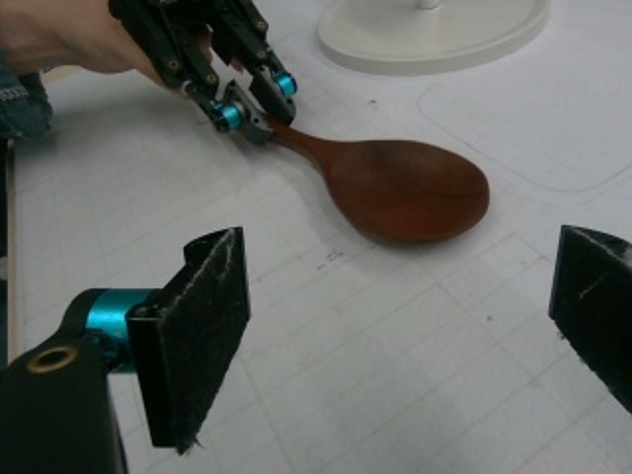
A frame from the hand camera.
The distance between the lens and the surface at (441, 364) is 173 millimeters.
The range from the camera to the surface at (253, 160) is 299 millimeters.
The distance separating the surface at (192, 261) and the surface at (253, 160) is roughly 220 millimeters.
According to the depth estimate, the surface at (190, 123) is 356 millimeters from the camera.
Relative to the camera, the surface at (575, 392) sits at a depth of 152 millimeters.
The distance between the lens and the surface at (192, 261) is 88 millimeters.
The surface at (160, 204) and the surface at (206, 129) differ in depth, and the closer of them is the surface at (160, 204).
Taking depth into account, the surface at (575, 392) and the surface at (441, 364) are 50 millimeters apart.
